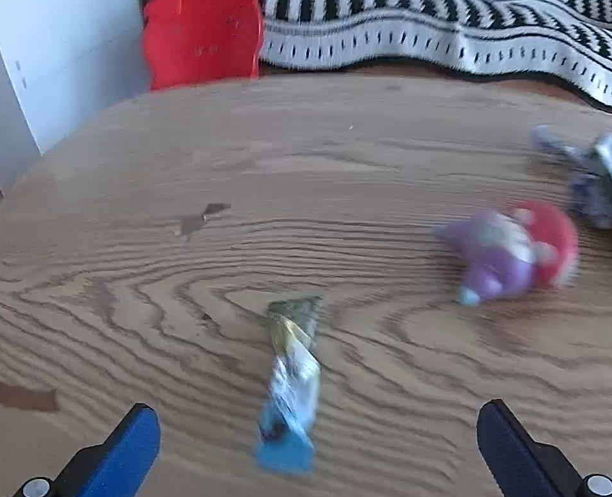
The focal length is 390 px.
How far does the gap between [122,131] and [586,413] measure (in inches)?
19.90

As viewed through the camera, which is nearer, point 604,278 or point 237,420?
point 237,420

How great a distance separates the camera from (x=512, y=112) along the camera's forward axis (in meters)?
0.38

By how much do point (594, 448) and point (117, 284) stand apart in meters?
0.29

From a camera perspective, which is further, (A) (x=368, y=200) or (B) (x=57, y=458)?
(A) (x=368, y=200)

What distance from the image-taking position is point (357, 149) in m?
0.32

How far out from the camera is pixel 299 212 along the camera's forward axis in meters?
0.27

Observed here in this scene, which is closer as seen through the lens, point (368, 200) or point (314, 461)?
point (314, 461)

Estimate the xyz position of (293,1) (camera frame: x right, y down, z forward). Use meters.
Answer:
(-0.035, -0.656, 0.893)

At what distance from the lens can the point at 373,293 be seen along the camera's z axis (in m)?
0.21

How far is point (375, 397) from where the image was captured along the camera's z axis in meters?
0.17

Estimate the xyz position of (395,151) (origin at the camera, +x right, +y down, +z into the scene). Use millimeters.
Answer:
(75, -83, 319)

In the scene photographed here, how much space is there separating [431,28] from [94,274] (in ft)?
3.09

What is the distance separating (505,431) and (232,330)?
149 mm

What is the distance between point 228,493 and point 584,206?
286mm

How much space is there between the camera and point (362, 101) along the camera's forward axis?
39.9cm

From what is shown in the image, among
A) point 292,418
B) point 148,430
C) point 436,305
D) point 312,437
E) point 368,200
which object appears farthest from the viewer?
point 368,200

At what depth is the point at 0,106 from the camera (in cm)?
84.3

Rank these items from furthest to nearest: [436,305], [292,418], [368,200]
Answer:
[368,200] → [436,305] → [292,418]

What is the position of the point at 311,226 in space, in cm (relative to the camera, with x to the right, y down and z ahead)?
(0.3, -1.5, 25.8)

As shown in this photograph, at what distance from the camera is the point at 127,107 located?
48.4 centimetres

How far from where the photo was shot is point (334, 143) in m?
0.34

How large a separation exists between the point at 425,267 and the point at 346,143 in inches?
6.02
